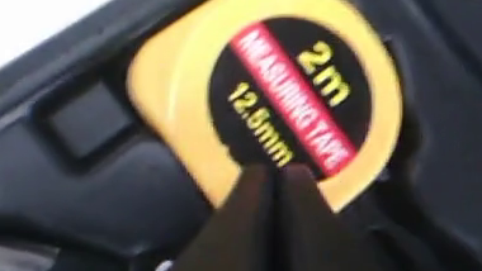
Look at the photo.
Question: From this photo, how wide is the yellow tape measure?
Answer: 2.2in

